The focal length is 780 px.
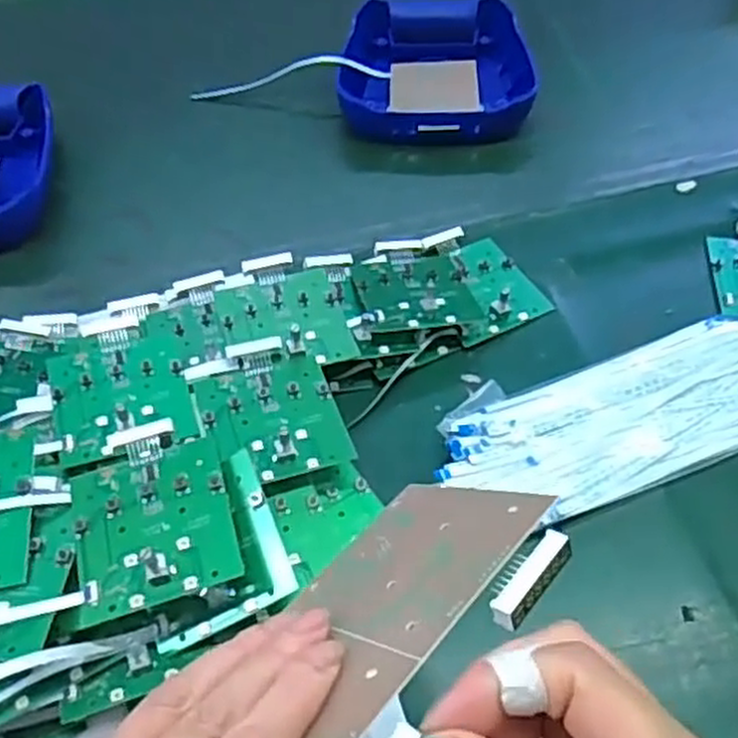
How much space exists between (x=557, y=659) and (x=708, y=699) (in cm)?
23.2

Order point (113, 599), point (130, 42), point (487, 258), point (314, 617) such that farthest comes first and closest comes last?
1. point (130, 42)
2. point (487, 258)
3. point (113, 599)
4. point (314, 617)

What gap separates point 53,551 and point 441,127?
1.510 feet

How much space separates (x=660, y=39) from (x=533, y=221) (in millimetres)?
404

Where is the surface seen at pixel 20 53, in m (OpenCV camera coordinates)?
(-0.375, -0.340, 0.834)

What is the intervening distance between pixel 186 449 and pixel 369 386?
14.1cm

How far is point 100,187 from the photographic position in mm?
653

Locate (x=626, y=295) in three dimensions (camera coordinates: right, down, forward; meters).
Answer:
(0.184, -0.053, 0.559)

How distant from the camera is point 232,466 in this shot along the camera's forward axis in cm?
40.9

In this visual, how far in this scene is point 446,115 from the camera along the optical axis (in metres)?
0.67

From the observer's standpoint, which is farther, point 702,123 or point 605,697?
point 702,123

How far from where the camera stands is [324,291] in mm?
516

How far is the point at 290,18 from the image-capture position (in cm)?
88.9

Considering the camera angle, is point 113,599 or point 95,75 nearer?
point 113,599

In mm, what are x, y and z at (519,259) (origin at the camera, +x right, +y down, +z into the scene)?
(112, -81, 578)

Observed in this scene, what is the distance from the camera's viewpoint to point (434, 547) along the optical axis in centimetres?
27.5

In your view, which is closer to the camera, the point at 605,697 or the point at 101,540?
the point at 605,697

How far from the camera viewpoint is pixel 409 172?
0.68 m

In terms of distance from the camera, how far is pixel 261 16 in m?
0.88

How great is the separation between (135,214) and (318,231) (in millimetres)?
151

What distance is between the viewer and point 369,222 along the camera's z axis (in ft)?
2.16

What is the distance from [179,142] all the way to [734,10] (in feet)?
2.05

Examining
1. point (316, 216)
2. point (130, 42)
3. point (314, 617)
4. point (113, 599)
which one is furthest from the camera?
point (130, 42)
